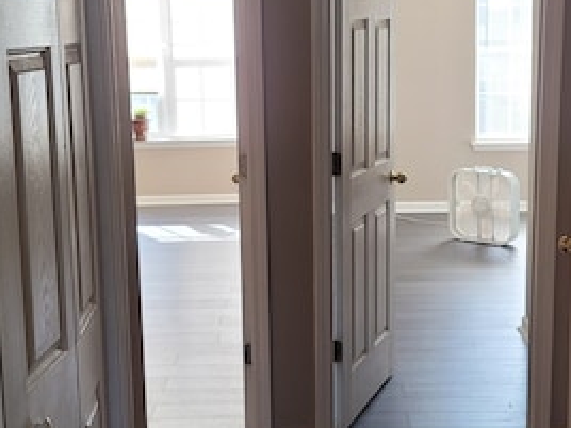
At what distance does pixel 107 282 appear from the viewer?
7.66 ft

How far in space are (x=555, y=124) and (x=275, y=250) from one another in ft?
3.58

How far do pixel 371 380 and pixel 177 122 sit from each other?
526 cm

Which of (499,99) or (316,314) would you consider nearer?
(316,314)

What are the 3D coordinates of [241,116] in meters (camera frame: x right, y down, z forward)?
(-0.16, -0.35, 3.62)

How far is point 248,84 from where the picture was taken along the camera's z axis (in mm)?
3571

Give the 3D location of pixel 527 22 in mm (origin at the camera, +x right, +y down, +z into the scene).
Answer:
(1972, -1563, 8236)

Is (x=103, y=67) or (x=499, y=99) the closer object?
(x=103, y=67)

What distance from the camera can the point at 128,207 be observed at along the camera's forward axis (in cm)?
255

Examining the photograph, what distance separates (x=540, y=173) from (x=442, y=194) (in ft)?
15.9

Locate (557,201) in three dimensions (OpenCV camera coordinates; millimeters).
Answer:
(979, -46, 3642)

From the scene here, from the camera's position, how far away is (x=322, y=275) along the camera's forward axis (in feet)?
12.2

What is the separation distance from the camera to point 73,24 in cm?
209

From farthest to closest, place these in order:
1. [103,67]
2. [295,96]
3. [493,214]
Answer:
1. [493,214]
2. [295,96]
3. [103,67]

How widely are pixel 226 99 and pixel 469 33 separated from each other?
2.25 metres

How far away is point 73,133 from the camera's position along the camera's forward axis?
205cm

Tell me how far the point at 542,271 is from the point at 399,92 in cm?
472

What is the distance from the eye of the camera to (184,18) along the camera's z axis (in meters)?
8.91

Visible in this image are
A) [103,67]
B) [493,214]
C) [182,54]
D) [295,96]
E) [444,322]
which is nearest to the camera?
[103,67]

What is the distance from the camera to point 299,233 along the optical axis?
3.69 meters

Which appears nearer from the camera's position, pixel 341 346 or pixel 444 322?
pixel 341 346

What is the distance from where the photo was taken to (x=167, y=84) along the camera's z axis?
9.02 metres

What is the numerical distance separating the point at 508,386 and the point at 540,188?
1102 mm
